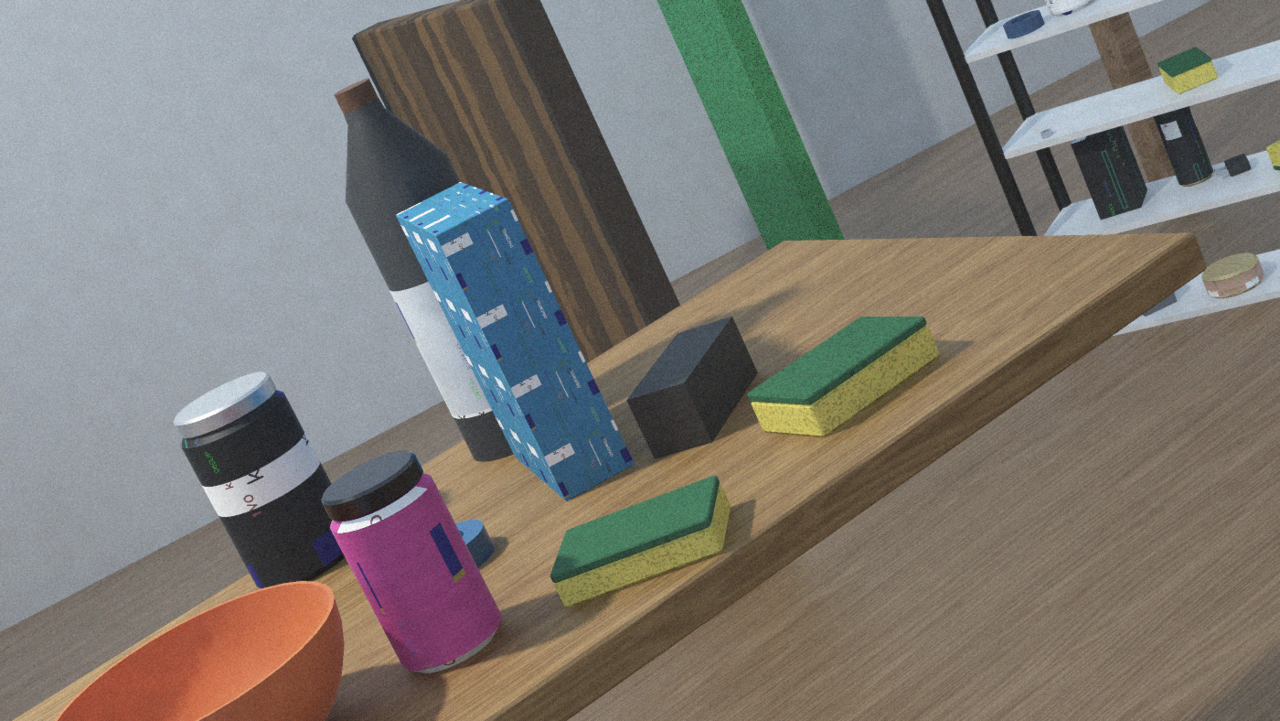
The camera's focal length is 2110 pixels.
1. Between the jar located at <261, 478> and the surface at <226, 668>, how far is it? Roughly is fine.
23 centimetres
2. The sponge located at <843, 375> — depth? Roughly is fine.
141 centimetres
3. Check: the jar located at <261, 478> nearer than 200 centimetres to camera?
Yes
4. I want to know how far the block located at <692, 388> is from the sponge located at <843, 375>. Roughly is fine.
13 centimetres
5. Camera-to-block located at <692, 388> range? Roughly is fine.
149 centimetres
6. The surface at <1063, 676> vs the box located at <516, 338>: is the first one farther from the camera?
Yes
